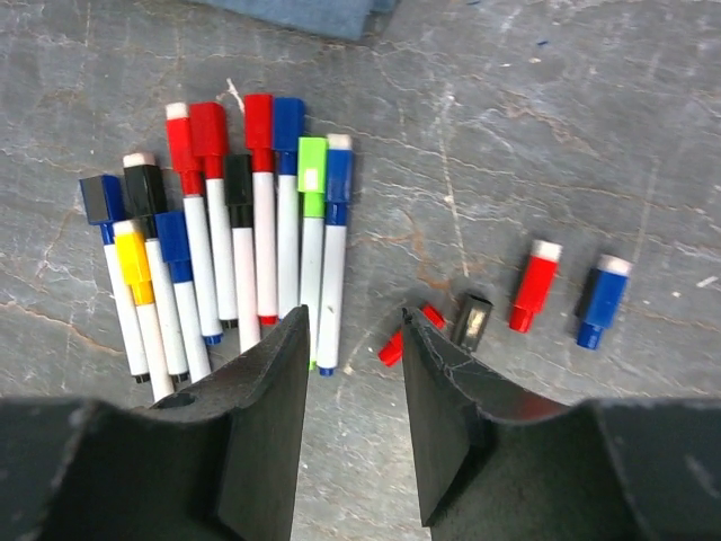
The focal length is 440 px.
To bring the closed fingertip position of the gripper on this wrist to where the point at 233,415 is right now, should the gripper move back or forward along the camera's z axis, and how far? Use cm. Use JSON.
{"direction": "back", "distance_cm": 8.8}

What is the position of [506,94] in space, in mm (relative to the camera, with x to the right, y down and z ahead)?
(64, -78, 191)

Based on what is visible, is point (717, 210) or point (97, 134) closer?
point (717, 210)

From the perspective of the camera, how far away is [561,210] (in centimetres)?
19.4

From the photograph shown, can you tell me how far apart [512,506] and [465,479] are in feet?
0.039

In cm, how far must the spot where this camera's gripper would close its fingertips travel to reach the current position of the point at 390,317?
6.1

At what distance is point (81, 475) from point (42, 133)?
0.250m

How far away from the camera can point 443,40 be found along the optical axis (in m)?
0.192

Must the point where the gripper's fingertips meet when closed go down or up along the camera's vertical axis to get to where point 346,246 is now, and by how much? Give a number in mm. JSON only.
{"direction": "up", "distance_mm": 29}

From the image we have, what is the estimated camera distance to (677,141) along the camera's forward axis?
0.606 feet

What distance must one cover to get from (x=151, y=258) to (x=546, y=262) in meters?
0.180

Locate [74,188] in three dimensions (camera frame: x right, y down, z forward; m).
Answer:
(-0.145, -0.042, 0.221)

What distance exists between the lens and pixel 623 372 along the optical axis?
7.80 inches

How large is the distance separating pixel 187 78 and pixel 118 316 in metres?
0.124

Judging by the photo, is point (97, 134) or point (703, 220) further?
point (97, 134)

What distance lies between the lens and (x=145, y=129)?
21.3 centimetres

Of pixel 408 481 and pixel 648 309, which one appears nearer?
pixel 648 309

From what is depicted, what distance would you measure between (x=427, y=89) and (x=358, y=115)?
0.033 m

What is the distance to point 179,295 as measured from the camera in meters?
0.210

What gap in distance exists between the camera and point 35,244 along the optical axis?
22.8 cm

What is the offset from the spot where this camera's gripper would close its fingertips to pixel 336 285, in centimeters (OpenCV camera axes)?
(-0.9, -1.1, 5.2)

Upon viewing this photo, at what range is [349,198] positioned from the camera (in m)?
0.192

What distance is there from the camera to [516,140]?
0.632 feet

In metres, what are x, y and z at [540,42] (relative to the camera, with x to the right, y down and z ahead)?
(0.077, -0.098, 0.187)

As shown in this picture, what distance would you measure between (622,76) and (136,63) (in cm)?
22.1
